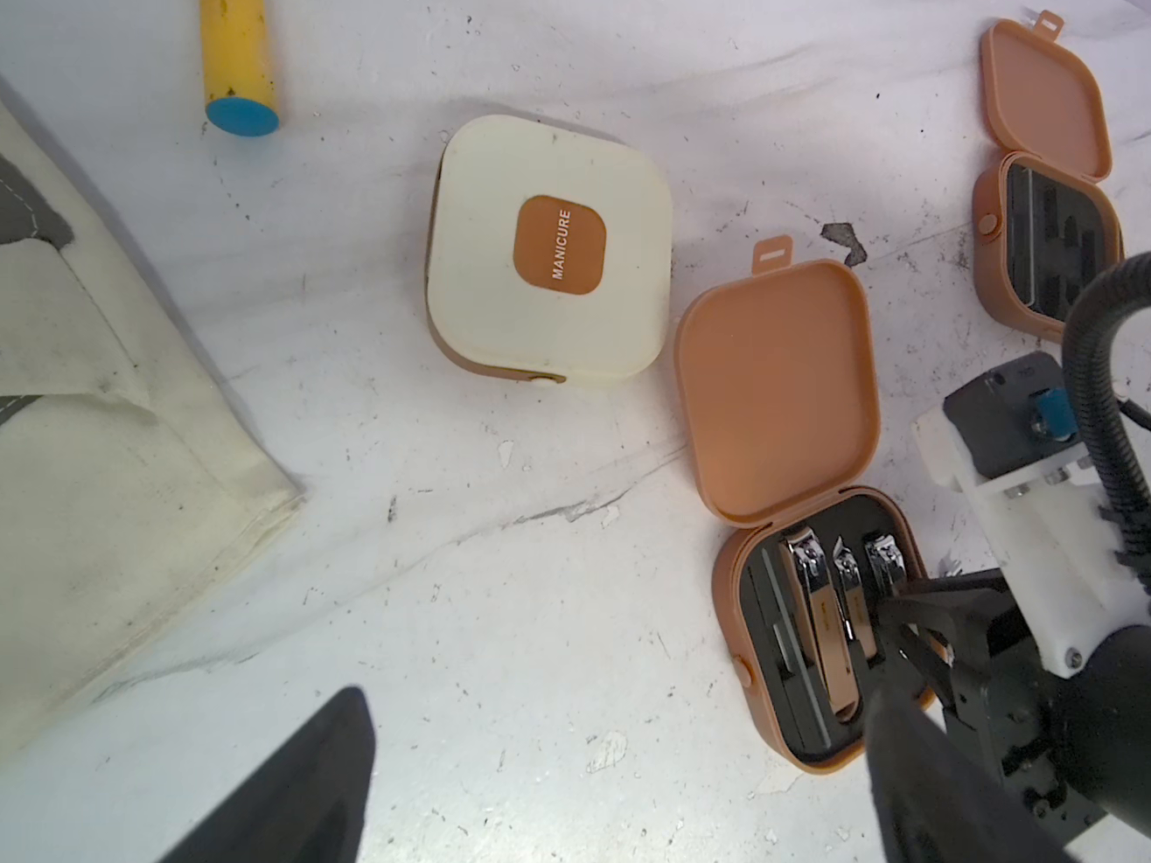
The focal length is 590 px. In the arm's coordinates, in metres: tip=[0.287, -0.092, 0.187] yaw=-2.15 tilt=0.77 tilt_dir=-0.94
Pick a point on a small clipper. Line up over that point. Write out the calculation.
Small clipper: at (807, 558)
Going straight down, the gripper lands at: (499, 611)
Error right in the picture: about 0.144 m
Error up in the picture: about 0.019 m
Picture right, in the arm's axes = (cos(yaw), sin(yaw)) = (cos(-2.15), sin(-2.15)) = (-0.547, -0.837)
Picture up, in the arm's axes = (-sin(yaw), cos(yaw)) = (0.837, -0.547)
Move = error right * picture right + error up * picture up = 0.144 * (-0.547, -0.837) + 0.019 * (0.837, -0.547) = (-0.063, -0.131) m
New position = tip + move = (0.287, -0.092) + (-0.063, -0.131) = (0.224, -0.223) m
Length of the move = sqrt((-0.063)^2 + (-0.131)^2) = 0.145 m
Already lined up (within 0.02 m)? 0.145 >= 0.02, so no
